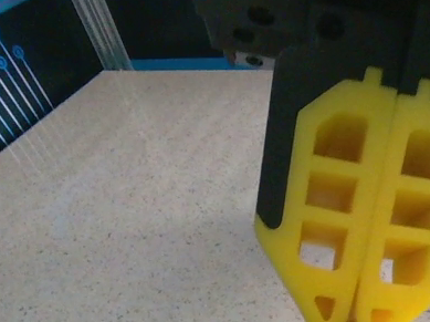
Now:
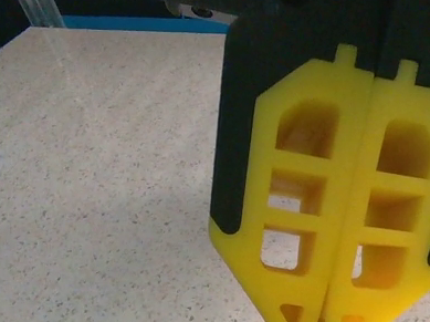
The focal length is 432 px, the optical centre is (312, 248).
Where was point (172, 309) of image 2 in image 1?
out of view
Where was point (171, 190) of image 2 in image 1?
[222, 214]
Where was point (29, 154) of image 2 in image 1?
[98, 182]
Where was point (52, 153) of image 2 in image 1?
[118, 181]
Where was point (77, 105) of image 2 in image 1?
[141, 138]
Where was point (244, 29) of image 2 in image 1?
moved
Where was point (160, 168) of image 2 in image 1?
[213, 194]
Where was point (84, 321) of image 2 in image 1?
out of view
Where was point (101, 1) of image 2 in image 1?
[164, 46]
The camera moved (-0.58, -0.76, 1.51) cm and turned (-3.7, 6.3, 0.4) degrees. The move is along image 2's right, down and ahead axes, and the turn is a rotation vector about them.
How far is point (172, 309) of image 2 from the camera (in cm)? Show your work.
Same point in image 1: out of view, so can't triangulate
Estimated depth ≈ 34.2 cm
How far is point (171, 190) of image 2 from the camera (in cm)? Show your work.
Same point in image 1: (222, 214)
Lens distortion: small
Without the rotation = (222, 214) rotated by (3.7, -6.3, -0.4) degrees = (170, 185)
Parallax in y = 185 − 190 = -5 px, too small to triangulate
Estimated depth ≈ 43.2 cm
